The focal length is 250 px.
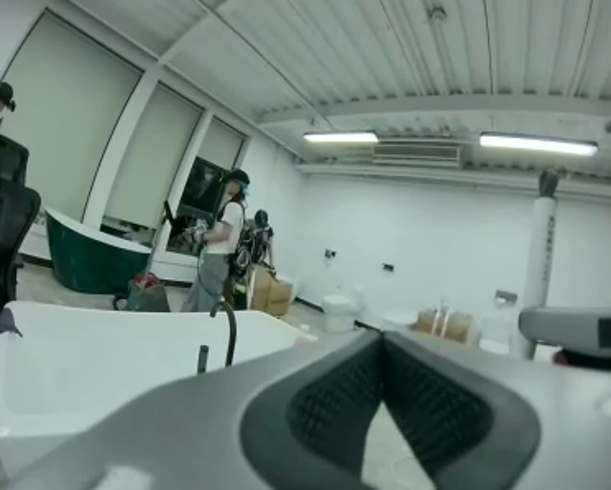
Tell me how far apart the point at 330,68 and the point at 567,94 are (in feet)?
7.207

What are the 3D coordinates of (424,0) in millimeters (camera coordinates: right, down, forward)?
(661, -1559, 995)

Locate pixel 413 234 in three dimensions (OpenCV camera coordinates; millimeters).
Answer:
(1510, -128, 3280)

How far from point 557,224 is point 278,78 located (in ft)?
12.699

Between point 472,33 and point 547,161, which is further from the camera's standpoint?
point 547,161

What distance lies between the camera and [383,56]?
5.359 ft

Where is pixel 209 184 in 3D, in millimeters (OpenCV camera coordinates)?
(-1425, -836, 3598)

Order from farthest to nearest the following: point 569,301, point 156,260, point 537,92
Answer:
point 156,260 → point 569,301 → point 537,92

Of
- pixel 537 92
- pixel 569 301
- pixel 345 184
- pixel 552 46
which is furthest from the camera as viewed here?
pixel 345 184

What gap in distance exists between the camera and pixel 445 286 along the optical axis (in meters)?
2.909

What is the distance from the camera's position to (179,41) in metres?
1.977

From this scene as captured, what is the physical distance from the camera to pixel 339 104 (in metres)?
2.559

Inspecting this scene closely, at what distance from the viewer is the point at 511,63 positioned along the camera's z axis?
1.115 m

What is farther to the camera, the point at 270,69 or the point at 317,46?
the point at 270,69

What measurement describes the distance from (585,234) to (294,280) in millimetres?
4078

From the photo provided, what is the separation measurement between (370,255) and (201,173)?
2732 millimetres

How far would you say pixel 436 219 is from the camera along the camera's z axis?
3097 mm

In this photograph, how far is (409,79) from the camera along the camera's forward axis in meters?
1.804

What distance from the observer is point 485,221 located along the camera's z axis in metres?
2.670

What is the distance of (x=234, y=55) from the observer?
223.4 centimetres

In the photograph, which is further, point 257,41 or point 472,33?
point 257,41

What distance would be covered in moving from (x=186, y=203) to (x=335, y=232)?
7.485 feet

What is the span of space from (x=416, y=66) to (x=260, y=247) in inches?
103.05
